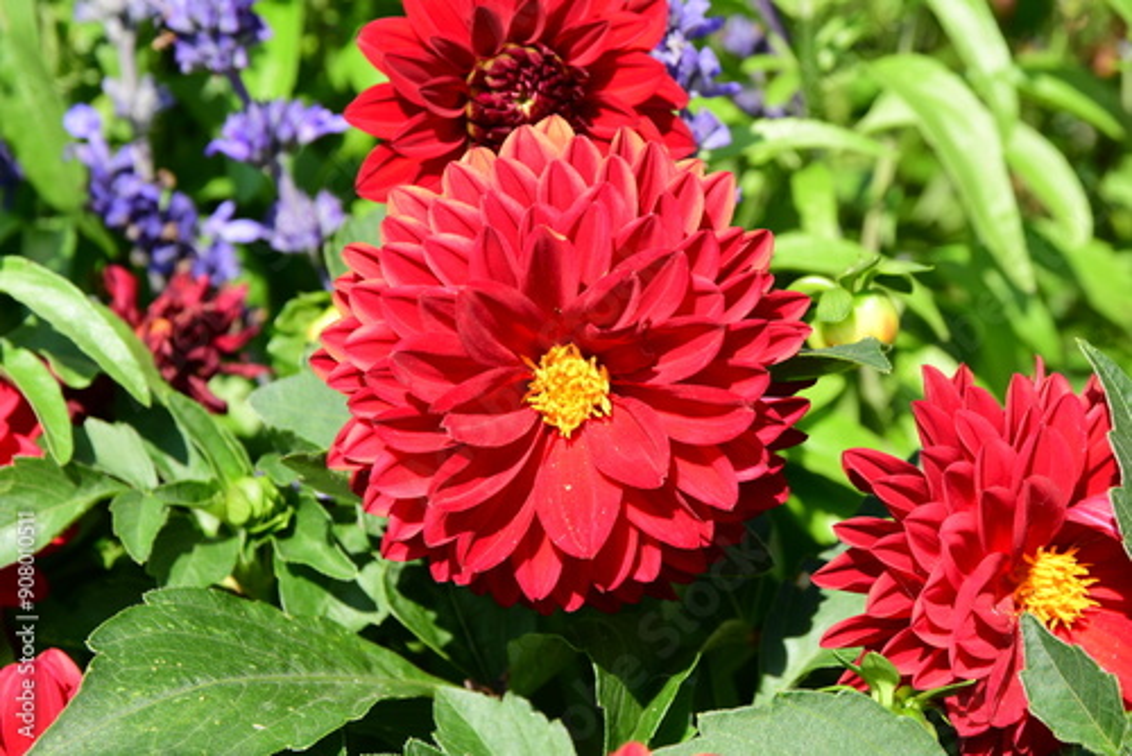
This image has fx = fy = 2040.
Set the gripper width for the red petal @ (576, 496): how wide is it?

1.7 centimetres.

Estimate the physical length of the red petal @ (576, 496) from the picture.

2.6 centimetres.

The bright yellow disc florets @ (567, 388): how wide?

1.6 centimetres.

